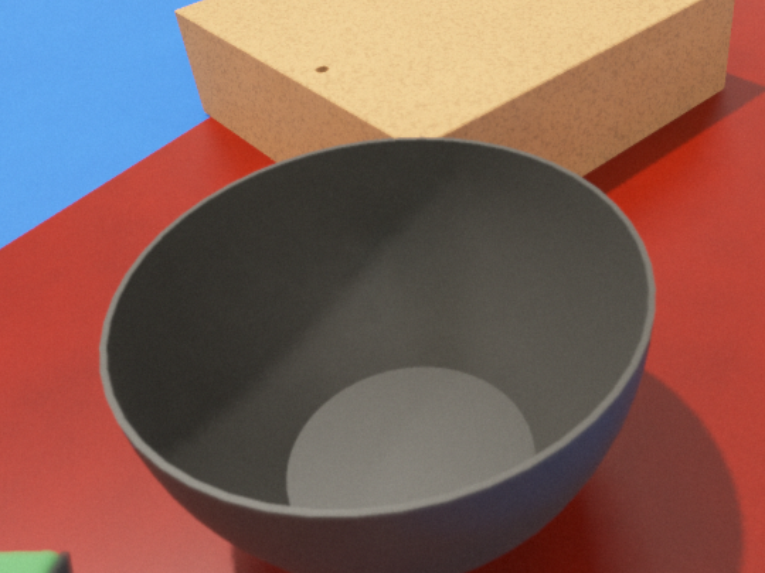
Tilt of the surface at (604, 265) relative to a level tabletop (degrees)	79
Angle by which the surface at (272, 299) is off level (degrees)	67
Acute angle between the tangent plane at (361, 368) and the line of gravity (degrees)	38
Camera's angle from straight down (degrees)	49
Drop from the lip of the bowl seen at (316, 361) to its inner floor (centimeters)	5.8
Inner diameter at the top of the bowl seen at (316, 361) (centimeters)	11.0
